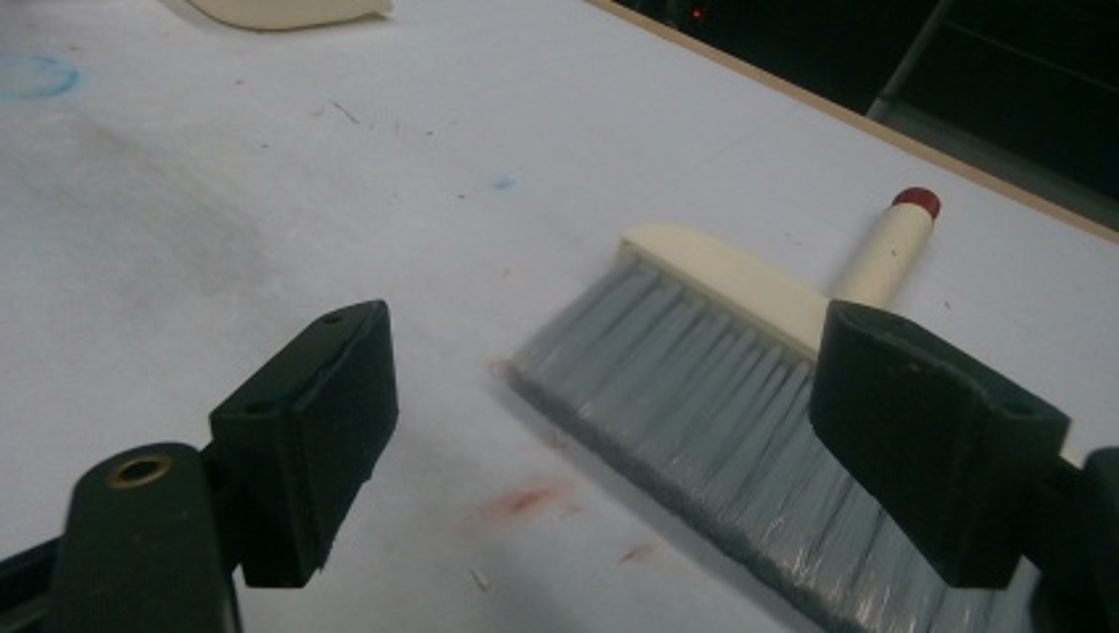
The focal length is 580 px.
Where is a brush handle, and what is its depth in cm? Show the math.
Position in the image: (880, 267)
Endpoints: (868, 236), (911, 261)
Apparent span = √((911 - 868)² + (261 - 236)²) = 50 px
Real span ≈ 2.1 cm
Depth = focal length × real span / apparent span = 580 × 2.1 / 50 = 24.4 cm
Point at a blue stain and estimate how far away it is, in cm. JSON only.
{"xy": [35, 77], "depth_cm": 23.8}
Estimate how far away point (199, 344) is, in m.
0.161
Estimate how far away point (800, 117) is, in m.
0.391
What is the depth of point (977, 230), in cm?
32.1
